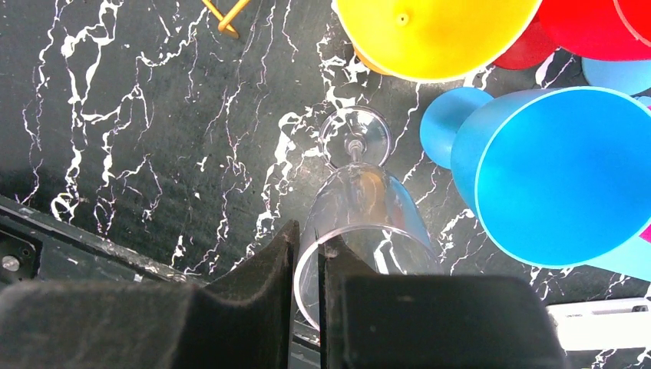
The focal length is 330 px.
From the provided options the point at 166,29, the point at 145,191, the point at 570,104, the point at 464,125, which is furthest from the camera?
the point at 145,191

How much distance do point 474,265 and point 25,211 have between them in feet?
1.61

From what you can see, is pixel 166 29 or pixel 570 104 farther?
pixel 166 29

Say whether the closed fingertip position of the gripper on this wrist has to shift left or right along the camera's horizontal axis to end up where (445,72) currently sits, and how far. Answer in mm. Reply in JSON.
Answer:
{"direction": "right", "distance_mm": 60}

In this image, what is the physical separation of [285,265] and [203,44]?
270 mm

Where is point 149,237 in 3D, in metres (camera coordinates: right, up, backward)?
(-0.194, -0.055, -0.363)

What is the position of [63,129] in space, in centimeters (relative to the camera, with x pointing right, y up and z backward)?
(-26.6, 5.9, -33.3)

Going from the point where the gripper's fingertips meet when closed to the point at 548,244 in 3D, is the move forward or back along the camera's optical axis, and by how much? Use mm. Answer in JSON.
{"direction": "forward", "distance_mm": 24}

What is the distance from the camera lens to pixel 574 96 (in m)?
0.15

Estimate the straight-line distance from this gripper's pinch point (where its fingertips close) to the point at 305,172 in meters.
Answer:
0.18

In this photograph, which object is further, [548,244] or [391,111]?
[391,111]

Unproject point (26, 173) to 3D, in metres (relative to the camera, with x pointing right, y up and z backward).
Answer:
(-0.320, 0.016, -0.351)

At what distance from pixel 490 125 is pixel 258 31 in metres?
0.22

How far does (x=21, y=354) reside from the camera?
0.096 ft

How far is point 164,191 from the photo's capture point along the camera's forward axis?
1.132 ft

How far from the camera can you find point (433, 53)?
183 mm

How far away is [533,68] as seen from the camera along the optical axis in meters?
0.28

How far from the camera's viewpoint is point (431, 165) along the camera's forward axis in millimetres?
316

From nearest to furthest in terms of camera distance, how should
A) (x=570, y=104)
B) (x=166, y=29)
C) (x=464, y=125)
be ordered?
1. (x=570, y=104)
2. (x=464, y=125)
3. (x=166, y=29)

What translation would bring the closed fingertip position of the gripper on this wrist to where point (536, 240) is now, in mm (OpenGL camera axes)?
(122, -11, -29)

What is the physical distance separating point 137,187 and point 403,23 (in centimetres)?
29.9

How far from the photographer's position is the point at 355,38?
0.14 meters

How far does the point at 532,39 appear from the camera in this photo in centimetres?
27.2

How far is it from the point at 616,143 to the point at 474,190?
3.14 inches

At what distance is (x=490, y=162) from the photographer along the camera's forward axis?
0.25 metres

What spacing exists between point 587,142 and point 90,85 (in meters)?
0.40

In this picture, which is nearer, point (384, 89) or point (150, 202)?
point (384, 89)
